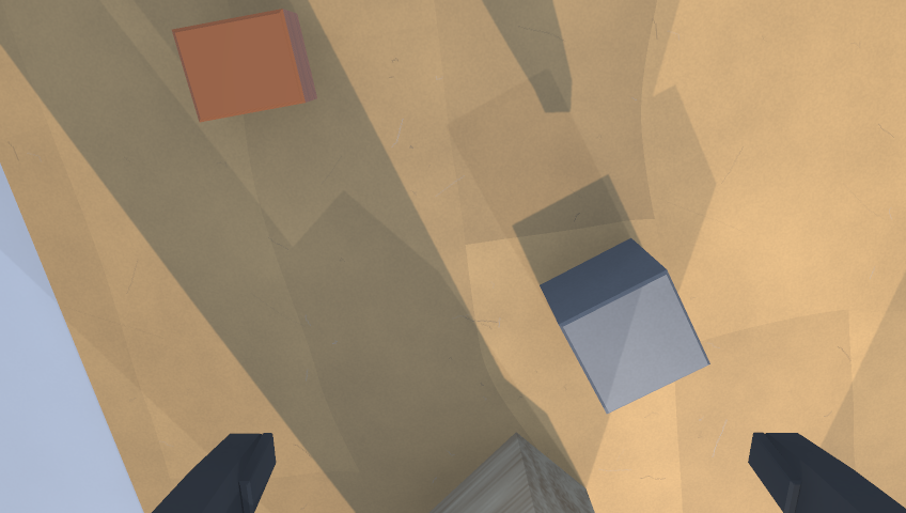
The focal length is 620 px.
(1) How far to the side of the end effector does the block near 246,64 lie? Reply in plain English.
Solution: Roughly 63 millimetres left for the block near 246,64.
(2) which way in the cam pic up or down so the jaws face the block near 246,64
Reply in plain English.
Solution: Up, as the camera sees it.
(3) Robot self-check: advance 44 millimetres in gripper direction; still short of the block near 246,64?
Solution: Yes.
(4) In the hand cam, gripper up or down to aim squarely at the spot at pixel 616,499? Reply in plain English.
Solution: The gripper should go down.
